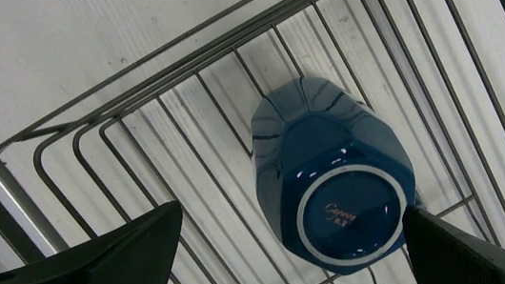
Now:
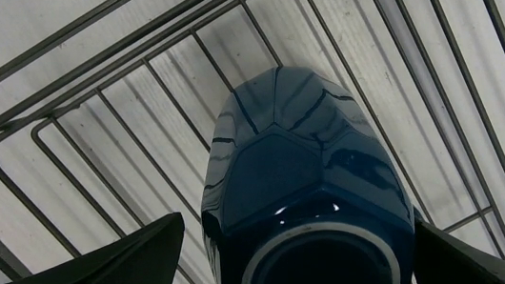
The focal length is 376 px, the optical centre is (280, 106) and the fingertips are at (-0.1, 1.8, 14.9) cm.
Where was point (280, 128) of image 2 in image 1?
[316, 112]
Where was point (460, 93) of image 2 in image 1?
[444, 102]
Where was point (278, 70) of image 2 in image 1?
[301, 79]
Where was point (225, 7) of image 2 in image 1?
[260, 30]
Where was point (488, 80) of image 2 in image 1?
[466, 91]
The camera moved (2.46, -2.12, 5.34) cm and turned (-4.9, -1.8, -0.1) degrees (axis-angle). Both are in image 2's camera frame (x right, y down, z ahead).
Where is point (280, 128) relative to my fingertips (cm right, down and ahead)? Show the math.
Match in image 1: (316, 112)
Lens distortion: small
With the camera's turn undone = (316, 112) rotated by (4.9, 1.8, 0.1) degrees = (328, 80)
Disparity in x = 328 - 280 = 48 px
Pixels from centre = 328 - 280 = 48 px
Depth = (focal length · move right - pixels from centre · move ahead) / disparity = (376 · 2.46 - 48 · 5.34) / 48 = (924.96 - 256.32) / 48 = 668.64 / 48 = 13.9 cm
Right of the camera = (x - centre x) · depth / focal length = (280 - 280) · 13.9 / 376 = 0.0 cm
Down from the camera = (y - centre y) · depth / focal length = (128 - 106) · 13.9 / 376 = 0.8 cm
From the fingertips = (right, down, depth) - fingertips = (0.0, 0.8, 13.9) - (-0.1, 1.8, 14.9) = (0.1, -1.0, -1.0) cm
Between the fingers? maybe
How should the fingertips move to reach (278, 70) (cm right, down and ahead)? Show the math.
Match in image 1: (301, 79)
Lens distortion: small
With the camera's turn undone = (301, 79) rotated by (4.9, 1.8, 0.1) degrees = (313, 46)
Disparity in x = 313 - 278 = 35 px
Pixels from centre = 313 - 280 = 33 px
Depth = (focal length · move right - pixels from centre · move ahead) / disparity = (376 · 2.46 - 33 · 5.34) / 35 = (924.96 - 176.22) / 35 = 748.74 / 35 = 21.4 cm
Right of the camera = (x - centre x) · depth / focal length = (278 - 280) · 21.4 / 376 = -0.1 cm
Down from the camera = (y - centre y) · depth / focal length = (70 - 106) · 21.4 / 376 = -2.0 cm
From the fingertips = (right, down, depth) - fingertips = (-0.1, -2.0, 21.4) - (-0.1, 1.8, 14.9) = (0.0, -3.8, 6.5) cm
Between the fingers? no
